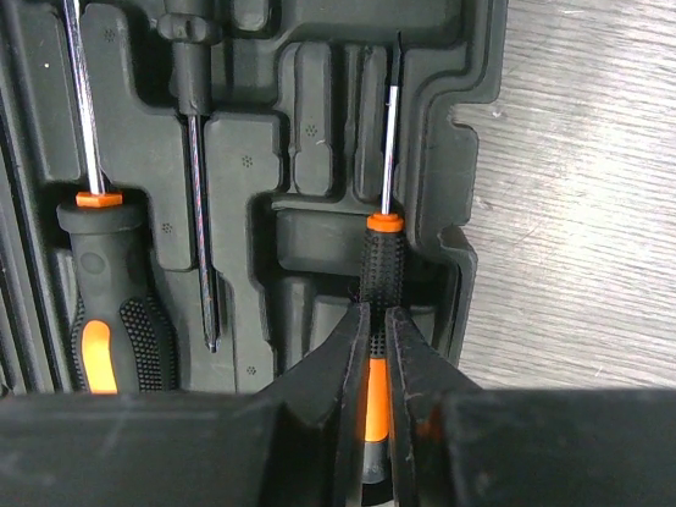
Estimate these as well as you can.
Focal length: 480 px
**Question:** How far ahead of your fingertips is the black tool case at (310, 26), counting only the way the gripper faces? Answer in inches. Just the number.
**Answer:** 2.3

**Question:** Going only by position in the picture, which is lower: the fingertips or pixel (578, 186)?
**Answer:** The fingertips.

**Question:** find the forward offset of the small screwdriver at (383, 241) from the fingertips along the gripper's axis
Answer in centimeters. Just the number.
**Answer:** 1.0

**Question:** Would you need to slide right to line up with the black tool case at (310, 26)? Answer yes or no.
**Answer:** No.

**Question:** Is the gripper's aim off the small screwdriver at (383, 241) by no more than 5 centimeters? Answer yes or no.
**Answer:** Yes.

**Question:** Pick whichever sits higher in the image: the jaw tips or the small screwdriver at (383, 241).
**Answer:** The small screwdriver at (383, 241).

